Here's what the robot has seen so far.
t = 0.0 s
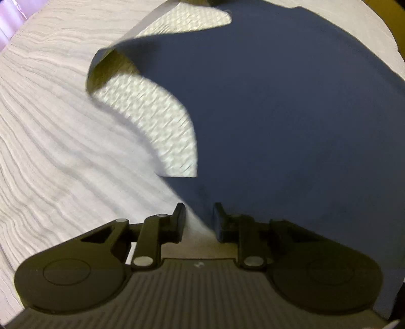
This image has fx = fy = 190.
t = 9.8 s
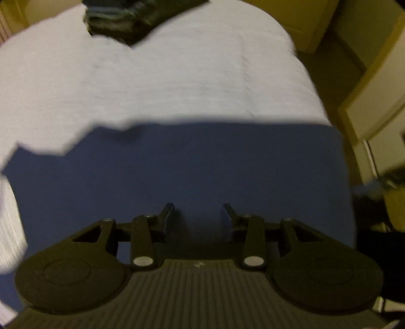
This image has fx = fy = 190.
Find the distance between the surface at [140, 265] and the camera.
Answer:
2.5in
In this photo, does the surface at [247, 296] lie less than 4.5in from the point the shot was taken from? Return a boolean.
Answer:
true
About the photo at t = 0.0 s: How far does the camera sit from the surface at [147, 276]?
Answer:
2.2in
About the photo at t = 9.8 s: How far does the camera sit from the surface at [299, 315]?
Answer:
1.6in
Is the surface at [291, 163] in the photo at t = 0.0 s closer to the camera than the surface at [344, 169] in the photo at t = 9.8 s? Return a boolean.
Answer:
true
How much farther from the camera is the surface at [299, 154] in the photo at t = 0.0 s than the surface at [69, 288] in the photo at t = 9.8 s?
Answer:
4.5in
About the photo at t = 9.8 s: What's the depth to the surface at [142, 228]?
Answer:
3.7in
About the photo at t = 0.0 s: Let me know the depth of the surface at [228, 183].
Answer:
6.3in
